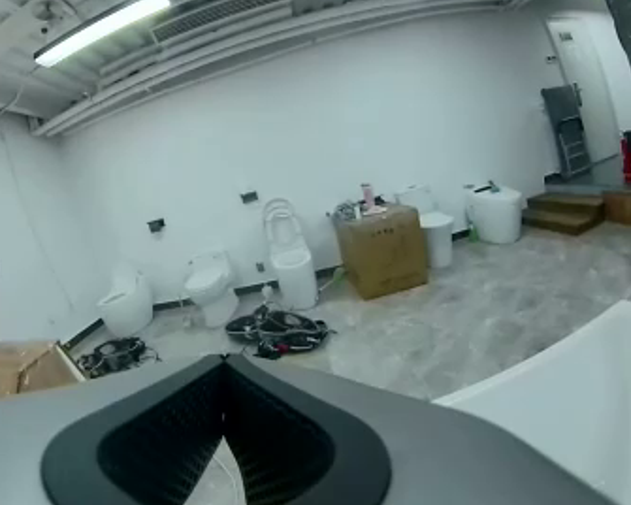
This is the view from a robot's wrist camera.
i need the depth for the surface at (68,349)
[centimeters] About 215.4 cm from the camera.
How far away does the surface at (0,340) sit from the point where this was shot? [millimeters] Somewhere near 1413 mm.
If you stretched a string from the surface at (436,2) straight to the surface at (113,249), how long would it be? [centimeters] ~451.3 cm
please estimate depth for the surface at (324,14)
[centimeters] It's about 214.4 cm away.
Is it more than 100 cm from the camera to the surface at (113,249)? yes
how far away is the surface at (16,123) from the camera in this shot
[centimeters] About 171.7 cm.
